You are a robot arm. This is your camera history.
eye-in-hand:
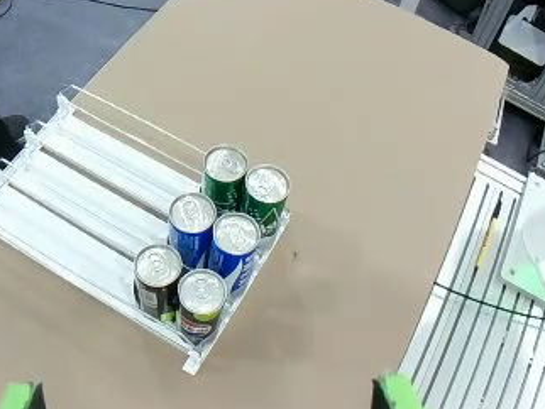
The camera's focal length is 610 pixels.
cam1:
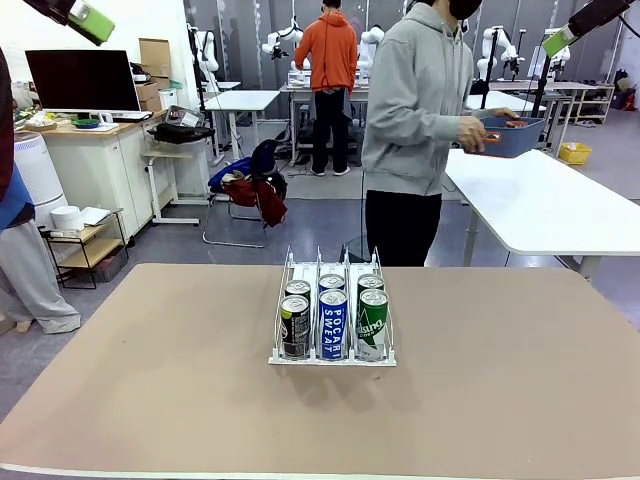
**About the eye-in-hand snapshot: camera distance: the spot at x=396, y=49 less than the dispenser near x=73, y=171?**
Nope

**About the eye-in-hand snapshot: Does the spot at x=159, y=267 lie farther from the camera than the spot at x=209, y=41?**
Nope

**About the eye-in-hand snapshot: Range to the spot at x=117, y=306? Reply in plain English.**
From the lens, the spot at x=117, y=306 is about 71.9 centimeters away.

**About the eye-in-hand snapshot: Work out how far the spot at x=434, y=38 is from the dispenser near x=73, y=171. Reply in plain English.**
A string stretched from the spot at x=434, y=38 to the dispenser near x=73, y=171 would measure 68.3 centimeters.

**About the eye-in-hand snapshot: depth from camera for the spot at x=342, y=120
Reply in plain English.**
The image puts the spot at x=342, y=120 at a depth of 93.4 centimeters.

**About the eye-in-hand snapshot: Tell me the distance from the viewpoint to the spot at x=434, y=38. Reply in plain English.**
Measured from the camera, the spot at x=434, y=38 is 107.2 centimeters away.

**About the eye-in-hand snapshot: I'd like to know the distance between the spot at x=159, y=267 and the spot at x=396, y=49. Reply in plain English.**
The distance separating the spot at x=159, y=267 and the spot at x=396, y=49 is roughly 62.7 centimeters.

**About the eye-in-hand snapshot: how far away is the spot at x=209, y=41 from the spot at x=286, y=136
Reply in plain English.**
Going straight from the spot at x=286, y=136 to the spot at x=209, y=41 covers 22.1 centimeters.

